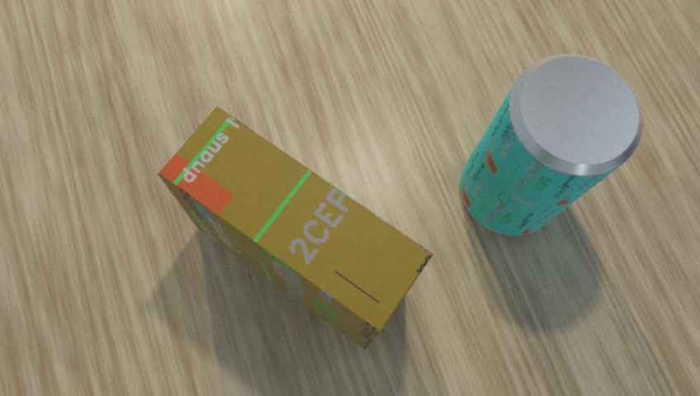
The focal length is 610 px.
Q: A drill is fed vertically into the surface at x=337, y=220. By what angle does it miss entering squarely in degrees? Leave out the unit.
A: 0
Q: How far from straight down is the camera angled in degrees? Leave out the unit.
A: 18
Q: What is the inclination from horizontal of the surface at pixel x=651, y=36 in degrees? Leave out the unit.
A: 0
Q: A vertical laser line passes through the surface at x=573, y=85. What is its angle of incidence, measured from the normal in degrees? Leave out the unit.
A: 0
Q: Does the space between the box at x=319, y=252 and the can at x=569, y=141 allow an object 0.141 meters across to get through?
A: No
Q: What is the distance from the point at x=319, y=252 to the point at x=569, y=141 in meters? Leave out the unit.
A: 0.130
